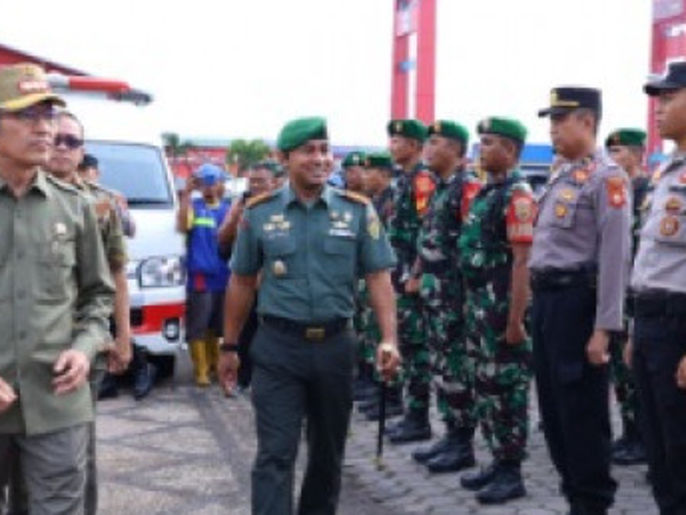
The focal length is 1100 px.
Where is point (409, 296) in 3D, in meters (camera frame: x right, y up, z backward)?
(0.49, -0.29, -8.06)

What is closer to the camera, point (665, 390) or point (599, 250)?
point (665, 390)

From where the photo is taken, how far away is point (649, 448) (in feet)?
14.0

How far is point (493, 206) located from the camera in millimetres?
6048

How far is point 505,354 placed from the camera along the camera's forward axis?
6114 millimetres

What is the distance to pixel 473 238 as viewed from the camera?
6175 millimetres

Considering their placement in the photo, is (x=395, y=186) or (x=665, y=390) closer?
(x=665, y=390)

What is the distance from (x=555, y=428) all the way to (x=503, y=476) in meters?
0.89

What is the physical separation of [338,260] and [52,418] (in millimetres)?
1578

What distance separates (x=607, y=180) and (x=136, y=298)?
4957 mm

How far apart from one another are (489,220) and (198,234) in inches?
158

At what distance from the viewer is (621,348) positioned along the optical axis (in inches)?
280

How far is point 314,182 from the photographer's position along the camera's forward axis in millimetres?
4637

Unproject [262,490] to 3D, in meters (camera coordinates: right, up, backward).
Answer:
(-0.33, -0.95, -4.52)

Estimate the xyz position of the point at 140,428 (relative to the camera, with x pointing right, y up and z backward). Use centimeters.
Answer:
(-144, -123, -802)

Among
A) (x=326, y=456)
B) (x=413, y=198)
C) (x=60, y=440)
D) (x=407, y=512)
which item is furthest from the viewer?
(x=413, y=198)

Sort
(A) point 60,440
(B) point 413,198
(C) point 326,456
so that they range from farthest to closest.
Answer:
1. (B) point 413,198
2. (C) point 326,456
3. (A) point 60,440

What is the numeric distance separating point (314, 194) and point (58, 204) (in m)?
1.33

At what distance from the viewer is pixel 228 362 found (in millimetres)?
4943

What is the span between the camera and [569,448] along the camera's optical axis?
16.4ft

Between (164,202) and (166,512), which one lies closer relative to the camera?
(166,512)

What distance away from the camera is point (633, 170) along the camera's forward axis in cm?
861

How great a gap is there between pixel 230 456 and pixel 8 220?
153 inches
